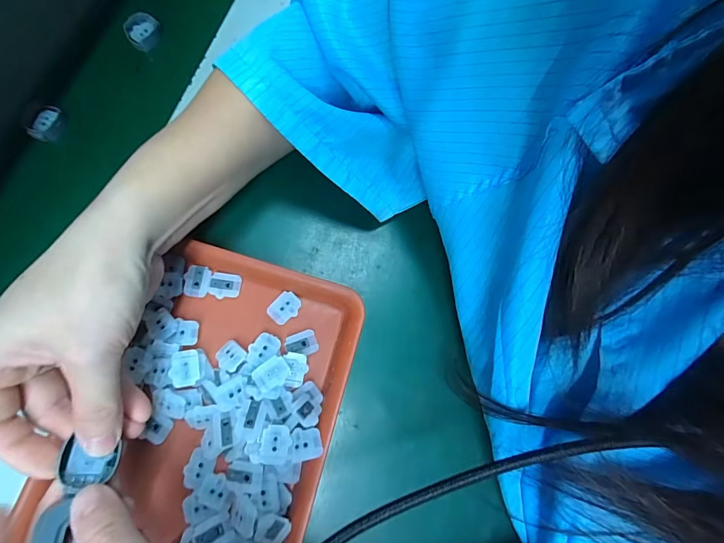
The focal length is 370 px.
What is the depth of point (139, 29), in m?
0.32
